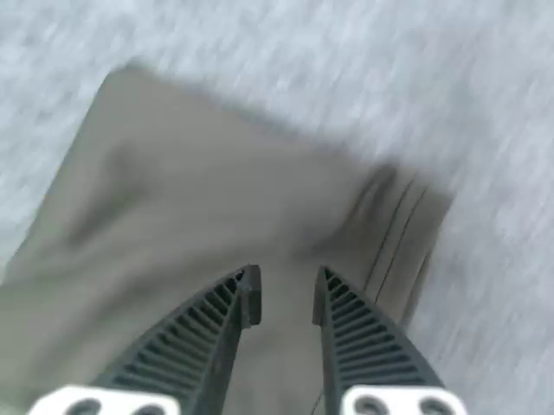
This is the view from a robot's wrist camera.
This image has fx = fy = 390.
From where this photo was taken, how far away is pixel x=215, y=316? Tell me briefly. Approximately 4.2 inches.
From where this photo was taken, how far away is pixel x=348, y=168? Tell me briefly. Approximately 7.8 inches.
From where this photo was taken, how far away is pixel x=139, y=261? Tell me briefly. Approximately 6.8 inches.
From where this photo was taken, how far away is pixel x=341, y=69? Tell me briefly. Approximately 7.7 inches.
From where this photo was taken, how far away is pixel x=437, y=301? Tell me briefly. Approximately 8.2 inches.
